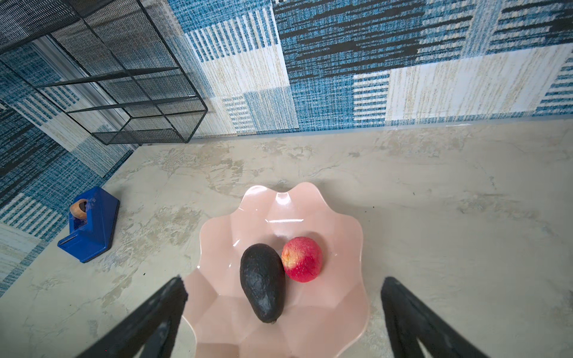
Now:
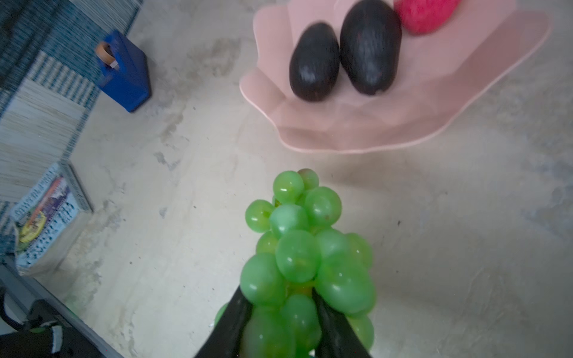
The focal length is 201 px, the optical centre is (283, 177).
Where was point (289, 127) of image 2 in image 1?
[207, 343]
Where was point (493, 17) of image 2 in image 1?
[350, 277]
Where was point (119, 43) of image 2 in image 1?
[96, 200]
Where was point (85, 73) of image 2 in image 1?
[56, 207]
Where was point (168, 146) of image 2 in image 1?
[105, 314]
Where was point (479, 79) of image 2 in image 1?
[337, 337]
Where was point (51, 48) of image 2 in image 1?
[32, 189]
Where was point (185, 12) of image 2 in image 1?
[164, 172]
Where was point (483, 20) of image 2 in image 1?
[346, 274]
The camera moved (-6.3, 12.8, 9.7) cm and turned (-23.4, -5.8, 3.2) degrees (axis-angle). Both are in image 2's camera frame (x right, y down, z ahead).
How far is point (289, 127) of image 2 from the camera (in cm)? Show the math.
In image 1: (207, 343)
Lens distortion: small, but non-square pixels can throw off triangulation
Depth ≈ 21.2 cm
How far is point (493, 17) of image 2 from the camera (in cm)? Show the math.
In image 1: (350, 277)
Lens distortion: small, but non-square pixels can throw off triangulation
Depth ≈ 16.7 cm
